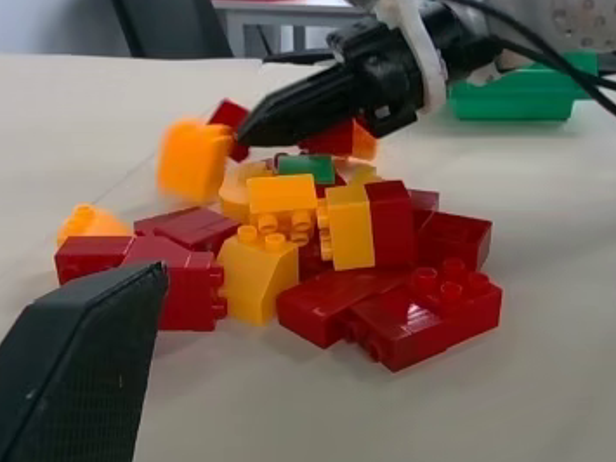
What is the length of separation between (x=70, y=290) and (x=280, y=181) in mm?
241

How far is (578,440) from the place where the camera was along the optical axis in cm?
23.2

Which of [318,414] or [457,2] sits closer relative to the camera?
[318,414]

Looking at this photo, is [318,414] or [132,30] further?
[132,30]

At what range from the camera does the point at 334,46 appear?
1.222 feet

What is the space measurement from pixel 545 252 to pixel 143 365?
0.309 metres

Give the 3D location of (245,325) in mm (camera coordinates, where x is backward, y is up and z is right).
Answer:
(-305, -42, -27)

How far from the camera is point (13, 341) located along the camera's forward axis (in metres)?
0.073

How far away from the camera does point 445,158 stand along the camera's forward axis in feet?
1.641

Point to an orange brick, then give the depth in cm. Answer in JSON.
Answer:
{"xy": [196, 157], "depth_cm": 39.4}

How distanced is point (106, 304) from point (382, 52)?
11.60 inches

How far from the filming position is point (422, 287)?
11.45 inches

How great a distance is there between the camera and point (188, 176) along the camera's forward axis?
0.400m

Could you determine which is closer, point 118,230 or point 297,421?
point 297,421

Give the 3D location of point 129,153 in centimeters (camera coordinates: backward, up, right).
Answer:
(-52.8, 5.8, -13.5)

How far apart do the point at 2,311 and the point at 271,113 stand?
165 mm

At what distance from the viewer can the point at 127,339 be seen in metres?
0.087

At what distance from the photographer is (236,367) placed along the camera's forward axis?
27.8cm
